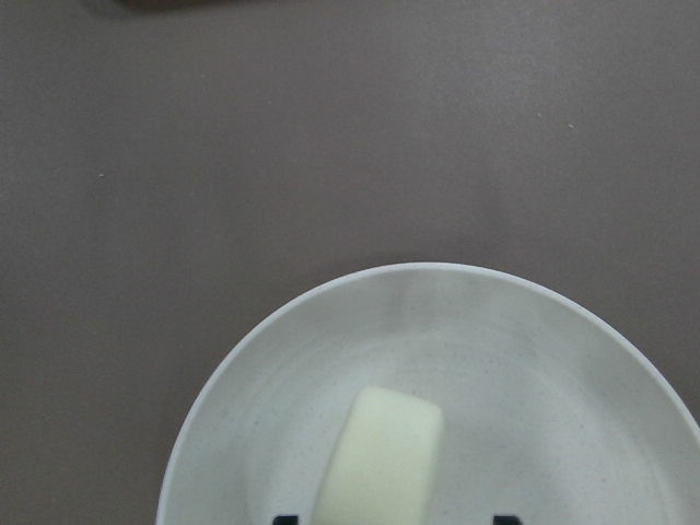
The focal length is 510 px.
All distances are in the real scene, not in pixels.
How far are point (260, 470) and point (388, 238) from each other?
0.361 ft

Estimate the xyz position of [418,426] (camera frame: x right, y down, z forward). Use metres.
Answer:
(0.025, 0.062, 0.190)

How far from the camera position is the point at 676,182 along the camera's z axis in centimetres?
21.7

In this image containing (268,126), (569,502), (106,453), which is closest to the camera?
(569,502)

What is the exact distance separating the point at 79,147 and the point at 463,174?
19.0cm

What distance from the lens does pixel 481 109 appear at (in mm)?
235

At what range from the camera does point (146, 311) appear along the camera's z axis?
231 millimetres

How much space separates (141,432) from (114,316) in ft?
0.18

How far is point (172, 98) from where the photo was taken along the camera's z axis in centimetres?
25.5

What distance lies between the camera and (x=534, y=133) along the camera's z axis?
0.23 m

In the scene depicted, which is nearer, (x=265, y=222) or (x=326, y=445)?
(x=326, y=445)

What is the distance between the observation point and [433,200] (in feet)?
0.75

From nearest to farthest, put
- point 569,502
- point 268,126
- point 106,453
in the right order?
point 569,502 < point 106,453 < point 268,126

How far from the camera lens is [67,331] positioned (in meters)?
0.23

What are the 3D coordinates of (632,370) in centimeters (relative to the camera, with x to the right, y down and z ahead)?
(10.0, 3.9, 18.0)

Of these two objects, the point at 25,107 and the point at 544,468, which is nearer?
the point at 544,468

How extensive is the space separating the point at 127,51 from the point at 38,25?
0.06m

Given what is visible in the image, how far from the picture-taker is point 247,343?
0.635 ft

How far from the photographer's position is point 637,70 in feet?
0.76

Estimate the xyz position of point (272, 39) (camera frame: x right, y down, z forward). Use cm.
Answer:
(-4.0, -11.2, 25.6)

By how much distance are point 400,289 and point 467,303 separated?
0.088ft

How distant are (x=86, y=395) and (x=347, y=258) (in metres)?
0.13

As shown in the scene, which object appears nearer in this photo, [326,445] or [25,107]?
[326,445]
